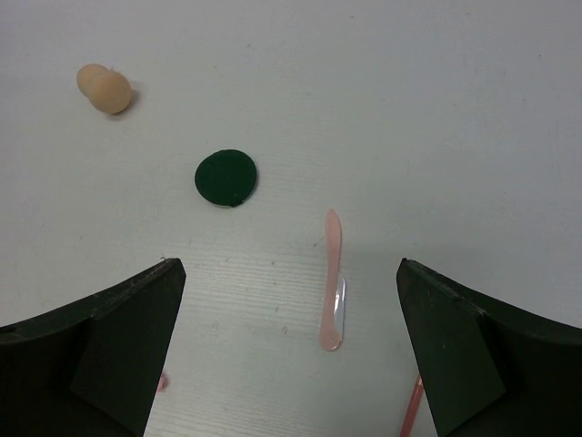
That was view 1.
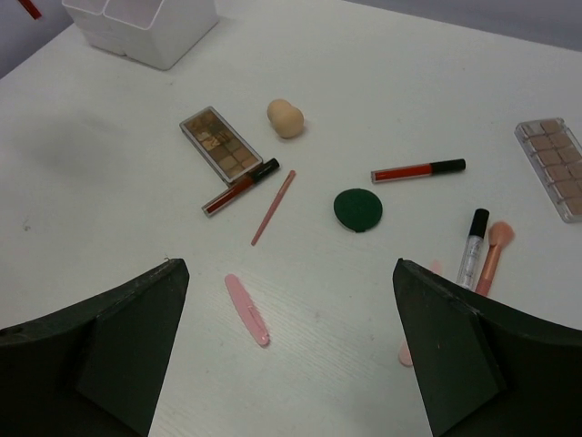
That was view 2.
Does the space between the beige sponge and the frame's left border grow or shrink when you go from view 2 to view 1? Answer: shrink
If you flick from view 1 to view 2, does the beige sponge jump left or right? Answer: right
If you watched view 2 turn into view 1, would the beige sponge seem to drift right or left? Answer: left
